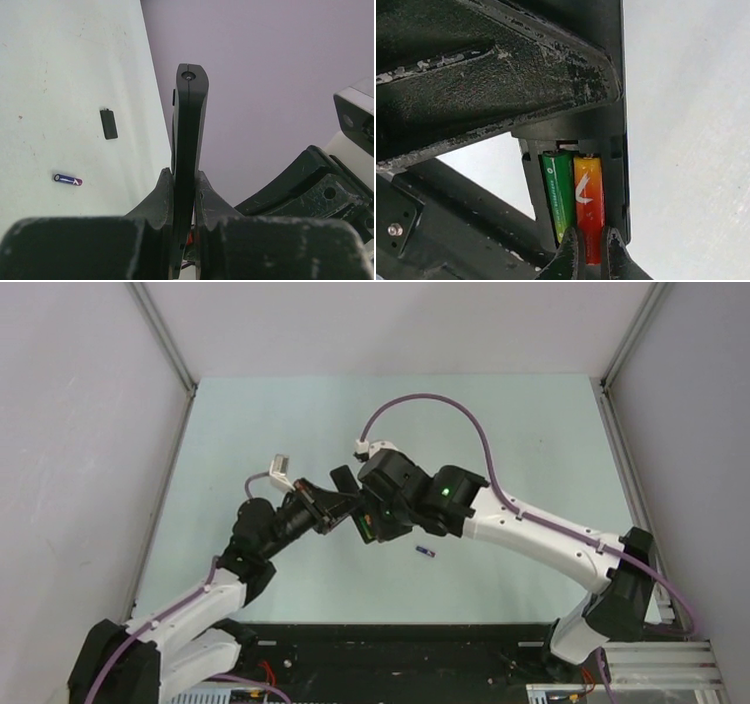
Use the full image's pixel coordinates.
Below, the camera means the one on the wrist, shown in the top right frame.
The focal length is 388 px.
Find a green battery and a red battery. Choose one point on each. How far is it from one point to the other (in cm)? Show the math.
Green battery: pixel (557, 199), depth ~ 14.0 cm
Red battery: pixel (587, 204), depth ~ 14.0 cm
Offset in the image plane ~ 1.1 cm
Depth offset = 14.0 - 14.0 = 0.0 cm
Straight-line distance = sqrt(offset in the image plane**2 + depth offset**2) = sqrt(1.1**2 + 0.0**2) = 1.1 cm
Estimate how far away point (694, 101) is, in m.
0.312
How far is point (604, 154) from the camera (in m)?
0.131
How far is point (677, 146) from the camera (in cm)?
32.4
